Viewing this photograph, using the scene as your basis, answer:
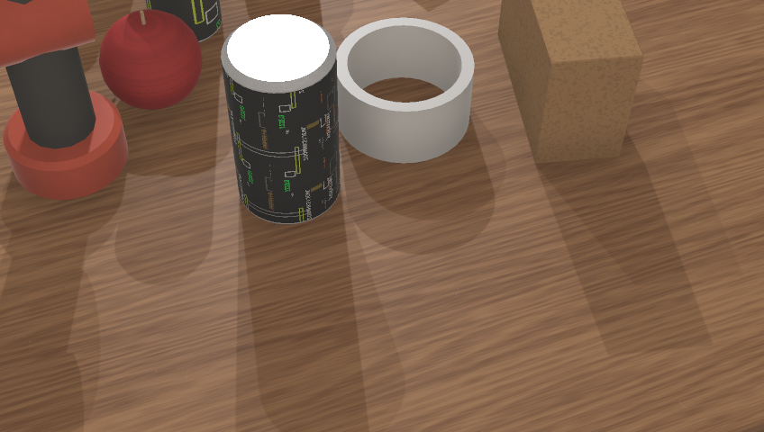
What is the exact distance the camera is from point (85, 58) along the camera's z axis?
2.644ft

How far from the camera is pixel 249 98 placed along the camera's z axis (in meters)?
0.62

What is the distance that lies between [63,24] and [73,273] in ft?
0.50

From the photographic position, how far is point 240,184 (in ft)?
2.29

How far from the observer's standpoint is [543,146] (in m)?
0.73

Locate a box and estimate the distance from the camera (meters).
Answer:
[571, 75], 0.683 meters

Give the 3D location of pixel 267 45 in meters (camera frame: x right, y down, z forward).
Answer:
(-0.065, -0.097, 0.633)

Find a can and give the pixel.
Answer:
(283, 117)

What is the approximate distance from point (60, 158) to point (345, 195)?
18.1 centimetres

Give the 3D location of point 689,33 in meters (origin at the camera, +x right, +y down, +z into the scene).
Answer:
(0.230, -0.136, 0.830)

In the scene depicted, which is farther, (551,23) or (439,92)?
(439,92)

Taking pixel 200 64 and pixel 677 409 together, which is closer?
pixel 677 409

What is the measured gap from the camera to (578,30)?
69.3 cm

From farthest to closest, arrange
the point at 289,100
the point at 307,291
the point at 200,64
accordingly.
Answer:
the point at 200,64 > the point at 307,291 > the point at 289,100

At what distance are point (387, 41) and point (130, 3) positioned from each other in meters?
0.21

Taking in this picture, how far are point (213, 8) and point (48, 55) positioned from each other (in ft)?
0.60

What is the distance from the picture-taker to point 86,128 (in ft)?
2.30

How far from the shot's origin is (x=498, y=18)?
0.84 meters

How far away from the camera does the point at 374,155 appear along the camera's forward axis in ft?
2.44
